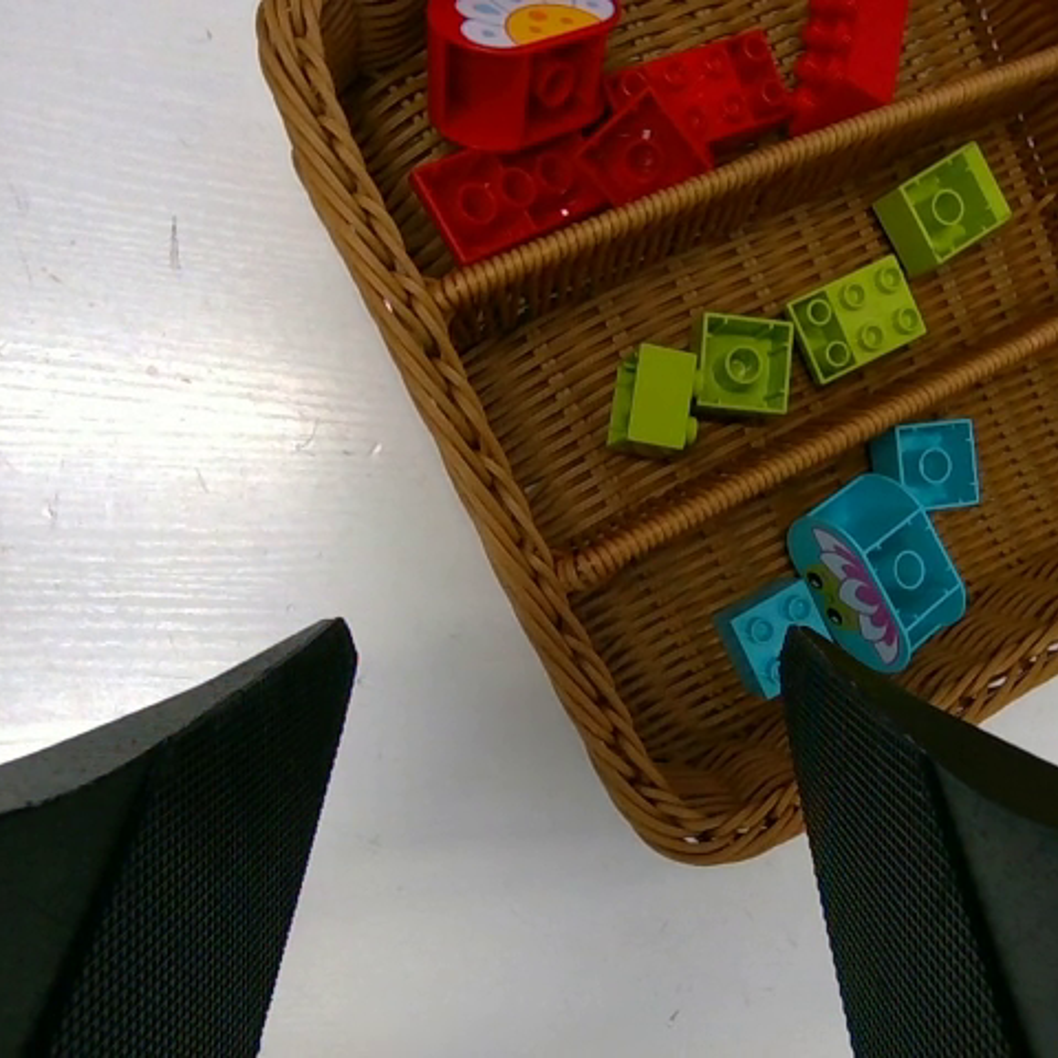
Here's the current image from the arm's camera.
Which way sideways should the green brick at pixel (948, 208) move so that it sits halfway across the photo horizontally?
left
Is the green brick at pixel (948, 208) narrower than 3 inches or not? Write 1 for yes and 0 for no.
1
